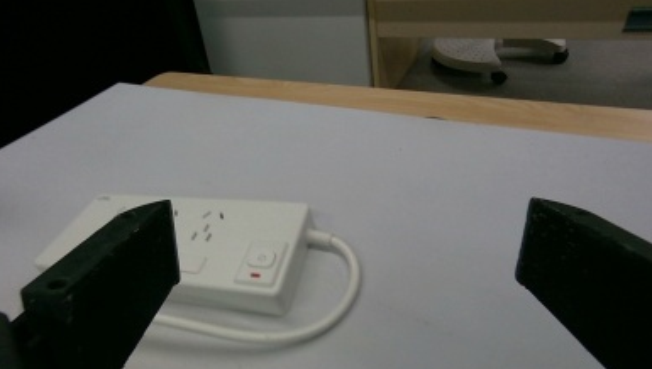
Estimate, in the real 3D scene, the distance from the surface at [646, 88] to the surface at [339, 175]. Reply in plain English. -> I get 67.8 inches.
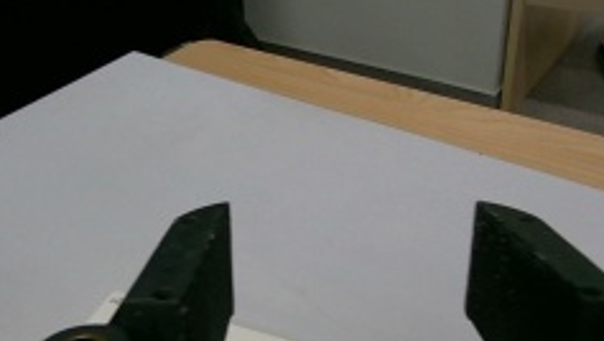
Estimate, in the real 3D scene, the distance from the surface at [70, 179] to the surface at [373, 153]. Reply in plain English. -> I get 9.2 inches.
